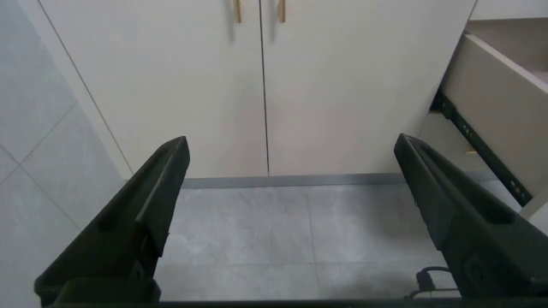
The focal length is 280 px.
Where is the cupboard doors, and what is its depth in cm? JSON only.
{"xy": [342, 85], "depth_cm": 66.1}
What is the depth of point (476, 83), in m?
0.568
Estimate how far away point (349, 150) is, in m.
0.813
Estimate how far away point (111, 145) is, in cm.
76.2
